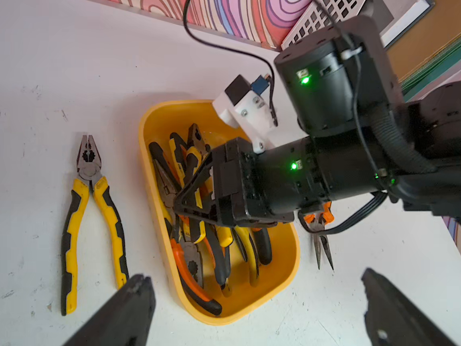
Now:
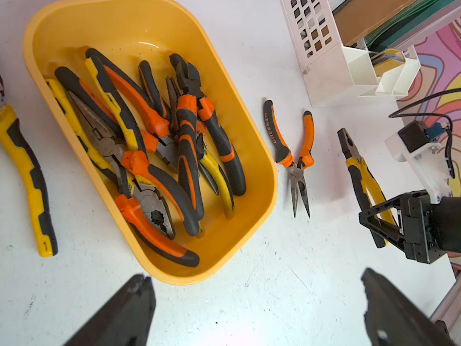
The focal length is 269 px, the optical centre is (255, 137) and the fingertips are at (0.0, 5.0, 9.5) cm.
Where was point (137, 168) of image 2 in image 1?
[187, 220]
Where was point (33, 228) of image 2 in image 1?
[114, 268]
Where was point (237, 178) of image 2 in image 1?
[264, 246]
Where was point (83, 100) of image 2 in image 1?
[162, 165]
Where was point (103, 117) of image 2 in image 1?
[172, 179]
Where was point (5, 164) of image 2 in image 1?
[98, 219]
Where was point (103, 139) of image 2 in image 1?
[169, 194]
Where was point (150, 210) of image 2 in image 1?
[189, 260]
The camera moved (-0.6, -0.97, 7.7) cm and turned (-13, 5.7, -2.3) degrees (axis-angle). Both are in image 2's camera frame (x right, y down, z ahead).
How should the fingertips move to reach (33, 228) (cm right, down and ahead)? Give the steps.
Same point in image 1: (114, 268)
Lens distortion: small
Corrected for the turn = (114, 268) rotated by (13, -5.7, 2.3) degrees = (87, 198)
Disparity in x = 87 - 33 = 54 px
Pixels from centre = 87 - 255 = -168 px
Depth = (focal length · move right - pixels from centre · move ahead) / disparity = (269 · (-0.6) - (-168) · 7.7) / 54 = (-161.4 - (-1293.6)) / 54 = 1132.2 / 54 = 21.0 cm
Right of the camera ≈ -17.3 cm
Down from the camera ≈ 6.7 cm
Offset = (right, down, depth) - fingertips = (-17.3, 6.7, 21.0) - (0.0, 5.0, 9.5) = (-17.3, 1.7, 11.5) cm
Between the fingers? no
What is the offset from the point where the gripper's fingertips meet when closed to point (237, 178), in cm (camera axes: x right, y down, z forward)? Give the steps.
Same point in image 1: (264, 246)
Lens distortion: small, but non-square pixels can throw off triangulation
Estimated depth ≈ 32.0 cm
Right of the camera ≈ -2.1 cm
Down from the camera ≈ 4.6 cm
Offset = (right, down, depth) - fingertips = (-2.1, 4.6, 32.0) - (0.0, 5.0, 9.5) = (-2.1, -0.4, 22.5) cm
Between the fingers? no
